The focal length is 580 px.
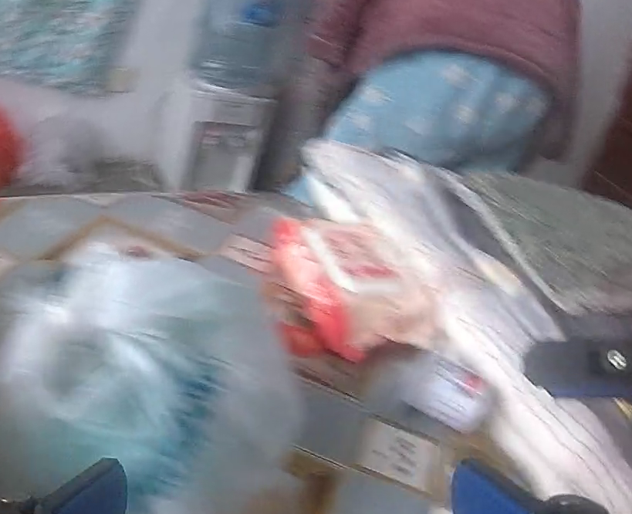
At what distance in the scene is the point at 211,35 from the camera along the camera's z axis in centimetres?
162.6

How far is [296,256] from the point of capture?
22.79 inches

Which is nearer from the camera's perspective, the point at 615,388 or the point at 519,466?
the point at 615,388

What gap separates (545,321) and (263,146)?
1466mm

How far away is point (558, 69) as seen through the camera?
3.869 ft

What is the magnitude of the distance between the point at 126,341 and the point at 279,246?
1.057 ft

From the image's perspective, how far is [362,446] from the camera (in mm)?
428

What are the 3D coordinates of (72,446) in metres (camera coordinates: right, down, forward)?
(-0.119, 0.090, 0.253)

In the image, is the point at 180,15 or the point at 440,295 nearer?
the point at 440,295

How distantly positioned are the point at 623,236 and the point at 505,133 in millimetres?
446

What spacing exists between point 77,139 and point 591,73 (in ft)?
7.68

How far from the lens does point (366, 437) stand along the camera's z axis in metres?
0.44

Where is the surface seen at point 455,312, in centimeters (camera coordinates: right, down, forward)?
(13.3, 5.1, 53.6)

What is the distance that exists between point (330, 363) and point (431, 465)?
132 mm

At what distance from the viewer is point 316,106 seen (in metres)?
1.92

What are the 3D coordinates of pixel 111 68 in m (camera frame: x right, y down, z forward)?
(-0.650, -0.627, 1.723)

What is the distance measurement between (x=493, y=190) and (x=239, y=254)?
39.9 centimetres

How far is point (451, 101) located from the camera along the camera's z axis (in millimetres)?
1196

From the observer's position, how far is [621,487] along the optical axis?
383 mm

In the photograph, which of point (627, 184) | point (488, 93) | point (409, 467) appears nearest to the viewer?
point (409, 467)

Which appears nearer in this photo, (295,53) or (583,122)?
(295,53)

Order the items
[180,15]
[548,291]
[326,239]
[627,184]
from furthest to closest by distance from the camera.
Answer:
[627,184] > [180,15] > [548,291] > [326,239]

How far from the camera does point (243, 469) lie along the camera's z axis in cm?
30.8
